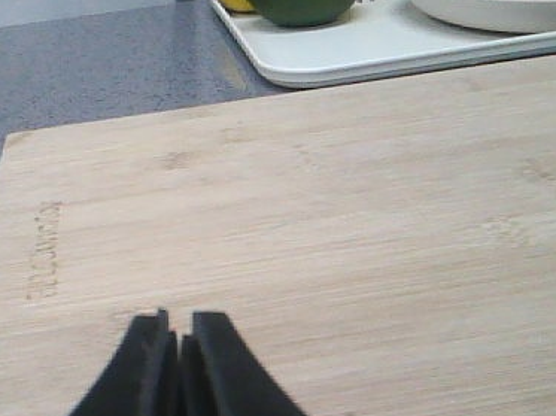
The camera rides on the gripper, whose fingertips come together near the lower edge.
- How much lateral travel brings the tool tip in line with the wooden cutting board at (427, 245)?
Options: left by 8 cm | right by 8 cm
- right by 8 cm
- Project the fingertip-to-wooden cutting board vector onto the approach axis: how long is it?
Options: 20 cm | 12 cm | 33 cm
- 12 cm
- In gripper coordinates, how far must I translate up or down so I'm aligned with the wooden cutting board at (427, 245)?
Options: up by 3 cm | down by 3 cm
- down by 3 cm
